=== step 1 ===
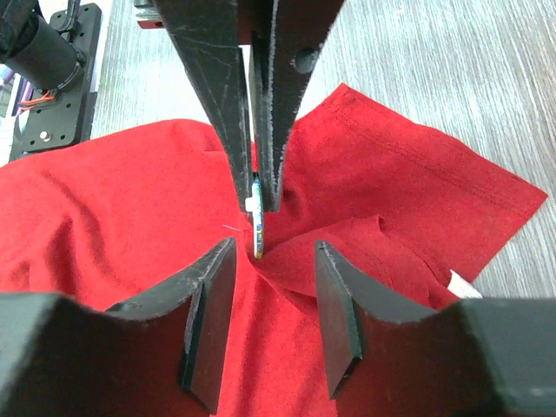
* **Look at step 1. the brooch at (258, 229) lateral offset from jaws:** Left by 0.6 cm.
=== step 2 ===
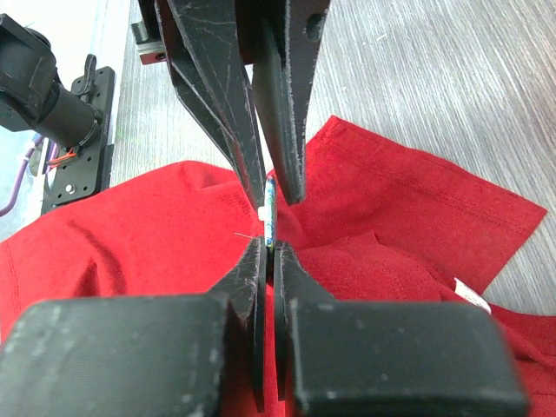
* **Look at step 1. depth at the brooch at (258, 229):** 14.9 cm.
